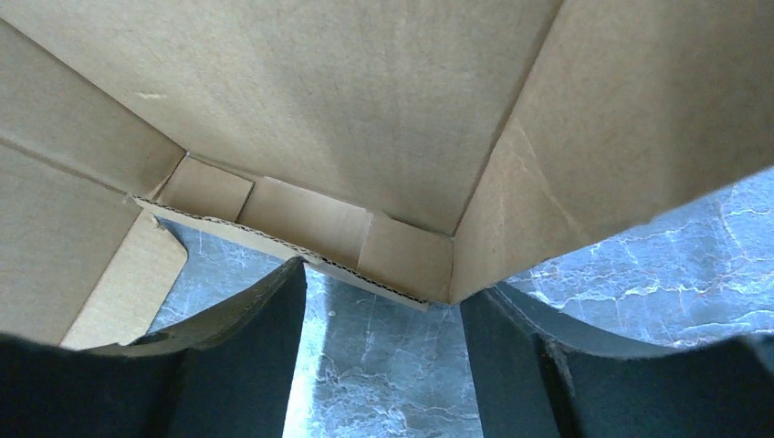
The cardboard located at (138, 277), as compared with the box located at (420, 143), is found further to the left in the image.
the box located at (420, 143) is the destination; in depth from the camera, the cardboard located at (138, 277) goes closer
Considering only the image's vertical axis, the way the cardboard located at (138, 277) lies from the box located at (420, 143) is down.
